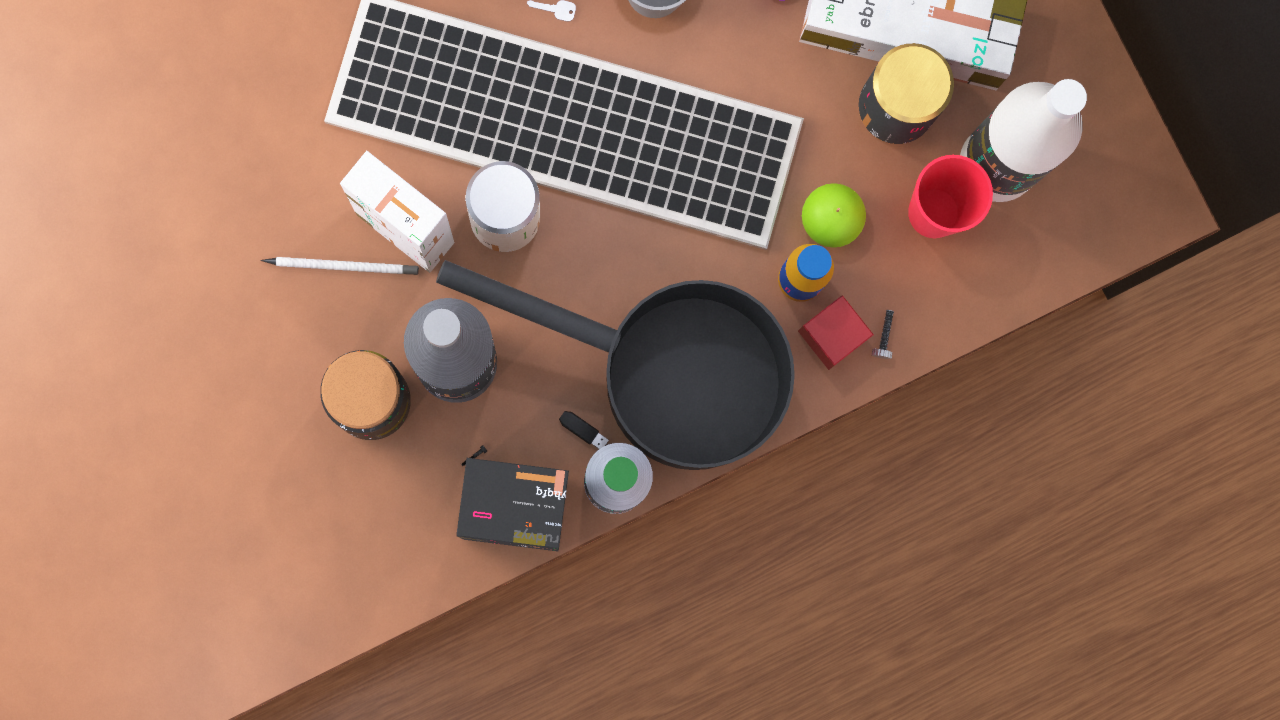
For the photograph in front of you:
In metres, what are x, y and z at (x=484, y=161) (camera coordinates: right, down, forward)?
(-0.146, -0.187, 2.188)

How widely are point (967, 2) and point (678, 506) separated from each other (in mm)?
858

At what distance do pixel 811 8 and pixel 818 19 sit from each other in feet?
0.04

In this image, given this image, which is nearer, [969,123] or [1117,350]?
[969,123]

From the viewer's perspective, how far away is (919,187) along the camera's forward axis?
2158 millimetres

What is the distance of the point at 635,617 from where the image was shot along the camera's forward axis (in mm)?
2788

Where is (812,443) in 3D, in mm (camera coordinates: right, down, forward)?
(209, 101, 2816)

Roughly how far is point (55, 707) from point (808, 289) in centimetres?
79.1

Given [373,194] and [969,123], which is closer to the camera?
[373,194]

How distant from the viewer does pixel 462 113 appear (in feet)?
7.19

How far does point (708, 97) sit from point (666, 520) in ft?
2.44

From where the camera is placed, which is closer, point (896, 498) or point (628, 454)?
point (628, 454)

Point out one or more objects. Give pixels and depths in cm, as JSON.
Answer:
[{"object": "pot", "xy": [675, 365], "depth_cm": 218.6}, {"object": "bolt", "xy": [884, 338], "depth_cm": 218.7}]

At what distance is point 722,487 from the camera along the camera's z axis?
9.209 feet

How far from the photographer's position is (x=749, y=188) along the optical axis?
86.30 inches

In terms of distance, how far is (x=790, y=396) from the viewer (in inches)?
82.52

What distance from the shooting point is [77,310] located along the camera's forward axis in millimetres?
2174

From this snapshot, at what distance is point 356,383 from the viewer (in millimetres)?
2047
